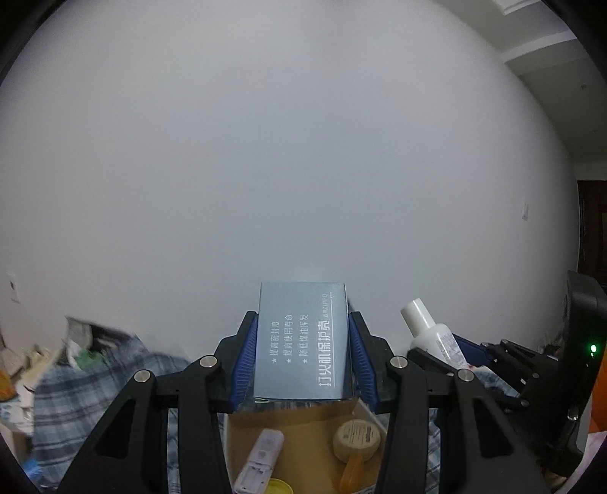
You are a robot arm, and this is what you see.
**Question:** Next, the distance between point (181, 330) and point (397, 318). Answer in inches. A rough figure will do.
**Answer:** About 22 in.

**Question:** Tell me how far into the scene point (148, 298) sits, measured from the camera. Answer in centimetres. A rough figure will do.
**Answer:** About 43 cm.

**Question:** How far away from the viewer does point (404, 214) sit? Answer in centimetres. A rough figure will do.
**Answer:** About 56 cm.

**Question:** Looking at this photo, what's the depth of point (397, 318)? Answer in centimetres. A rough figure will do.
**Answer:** About 59 cm.

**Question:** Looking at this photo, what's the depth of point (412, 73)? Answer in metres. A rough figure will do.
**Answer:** About 0.51 m.

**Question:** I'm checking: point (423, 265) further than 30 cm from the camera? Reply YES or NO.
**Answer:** YES.

